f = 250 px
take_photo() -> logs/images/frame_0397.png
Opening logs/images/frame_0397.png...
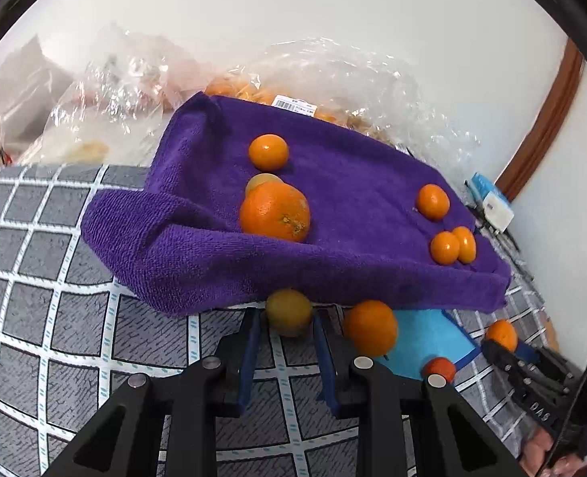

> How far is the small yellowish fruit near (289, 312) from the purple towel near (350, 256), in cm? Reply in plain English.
About 4.2 cm apart.
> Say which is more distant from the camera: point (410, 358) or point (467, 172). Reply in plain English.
That's point (467, 172).
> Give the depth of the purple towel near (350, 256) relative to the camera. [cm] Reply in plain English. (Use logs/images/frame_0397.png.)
I'd estimate 12.3 cm.
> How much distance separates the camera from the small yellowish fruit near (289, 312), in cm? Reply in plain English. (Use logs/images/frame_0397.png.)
Approximately 11.2 cm.
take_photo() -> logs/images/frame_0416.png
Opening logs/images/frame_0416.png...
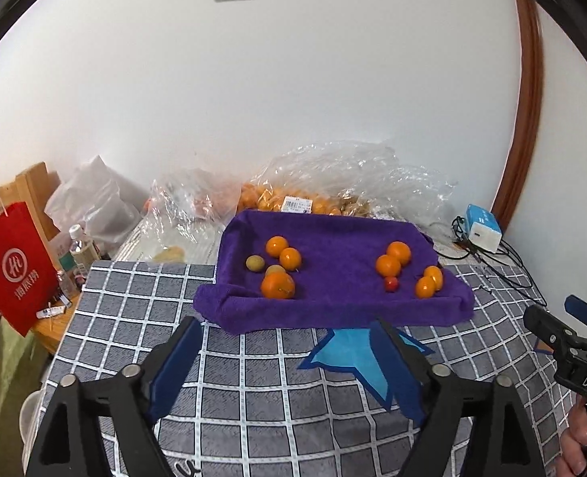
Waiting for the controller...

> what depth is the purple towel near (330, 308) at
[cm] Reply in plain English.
Somewhere near 26.8 cm.
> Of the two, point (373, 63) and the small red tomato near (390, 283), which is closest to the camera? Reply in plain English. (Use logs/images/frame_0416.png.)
It looks like the small red tomato near (390, 283) is nearer.
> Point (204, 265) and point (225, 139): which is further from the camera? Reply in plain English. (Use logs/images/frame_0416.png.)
Point (225, 139), by depth.
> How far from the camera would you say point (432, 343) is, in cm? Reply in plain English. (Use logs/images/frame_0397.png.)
I'd say 14.9 cm.
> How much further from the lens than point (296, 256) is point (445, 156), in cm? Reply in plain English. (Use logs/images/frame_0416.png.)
Roughly 17.6 cm.
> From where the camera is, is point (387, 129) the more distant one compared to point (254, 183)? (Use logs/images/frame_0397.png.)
yes
